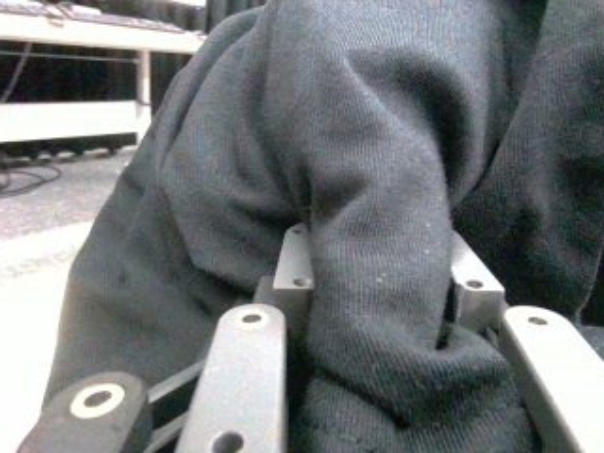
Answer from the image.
**Question:** Distance of the garment located at (376, 189) relative to the point at (31, 301), in inches? Reply in plain English.
**Answer:** Approximately 60.1 inches.

**Question:** quick check: the garment located at (376, 189) or the point at (527, 150) closer to cam? Reply in plain English.
**Answer:** the garment located at (376, 189)

**Question:** Which one is more distant from the lens: the point at (93, 44) or the point at (369, 431)? Reply in plain English.
**Answer:** The point at (93, 44) is more distant.

**Question:** What's the range from the camera to the point at (0, 231), in inches? Reply in plain English.
**Answer:** The camera is 63.4 inches from the point at (0, 231).

**Question:** Pick the nearer of the point at (31, 301) and the point at (70, 134). Reply in plain English.
**Answer:** That's the point at (31, 301).

**Question:** From where this photo was taken, how far away is the point at (399, 412), in inches? Reply in plain English.
**Answer:** Estimated at 2.5 inches.

**Question:** If you stretched a string from the point at (0, 231) straight to the point at (369, 431), how long would it be, in inches? Reply in plain English.
**Answer:** It comes to 75.5 inches.

